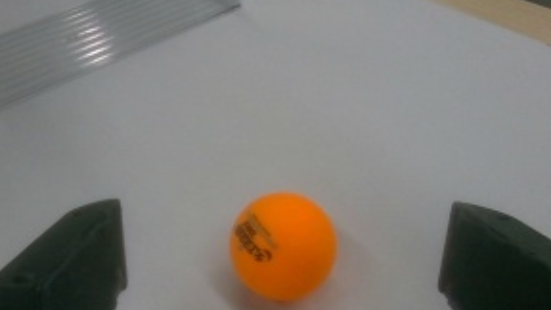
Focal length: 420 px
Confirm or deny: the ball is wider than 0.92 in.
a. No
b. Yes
b.
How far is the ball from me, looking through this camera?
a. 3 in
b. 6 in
b.
